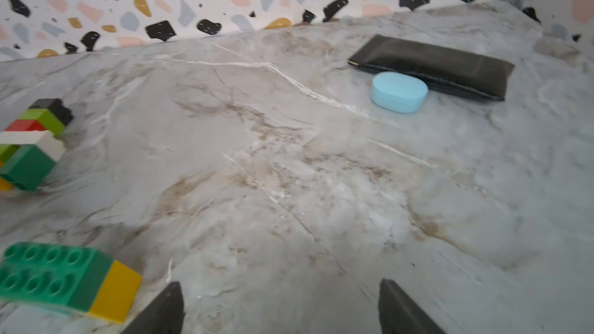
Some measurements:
[request] Is the gripper's right side, from the camera's view, the side facing the yellow brick at (111, 305)?
[reply] no
[request] To slip past the yellow brick at (111, 305) without contact, should the gripper travel along the left or right part of the frame?
[reply] right
